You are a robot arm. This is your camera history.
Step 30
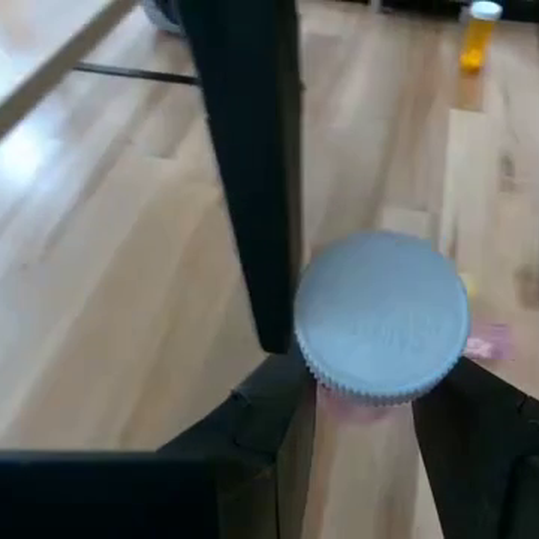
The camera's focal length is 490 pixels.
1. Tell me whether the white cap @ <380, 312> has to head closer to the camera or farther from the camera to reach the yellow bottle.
farther
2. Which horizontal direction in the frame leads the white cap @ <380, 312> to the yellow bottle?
right
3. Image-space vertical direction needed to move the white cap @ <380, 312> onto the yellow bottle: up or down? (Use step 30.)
up
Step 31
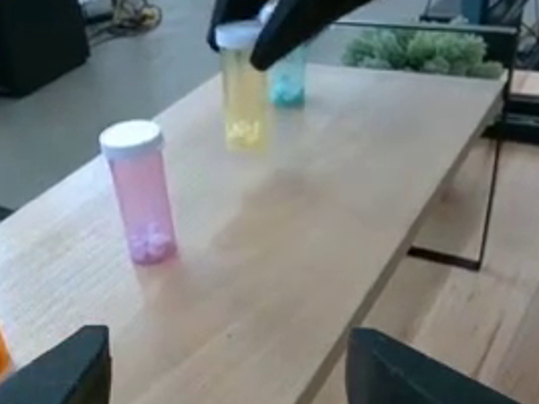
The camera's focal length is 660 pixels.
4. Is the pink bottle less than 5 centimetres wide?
yes
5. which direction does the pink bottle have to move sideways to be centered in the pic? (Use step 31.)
right
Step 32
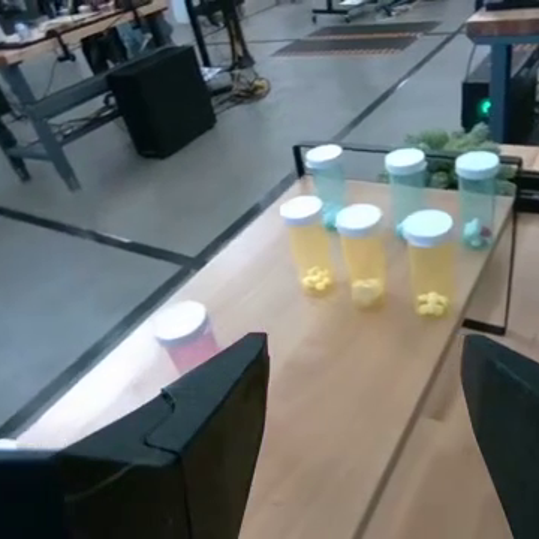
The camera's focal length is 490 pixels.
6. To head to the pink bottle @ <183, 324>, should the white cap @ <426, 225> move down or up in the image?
down
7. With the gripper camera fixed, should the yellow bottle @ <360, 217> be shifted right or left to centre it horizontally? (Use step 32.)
left
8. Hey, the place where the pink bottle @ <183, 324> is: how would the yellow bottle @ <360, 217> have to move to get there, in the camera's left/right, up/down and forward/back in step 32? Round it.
left by 9 centimetres / down by 6 centimetres / back by 5 centimetres
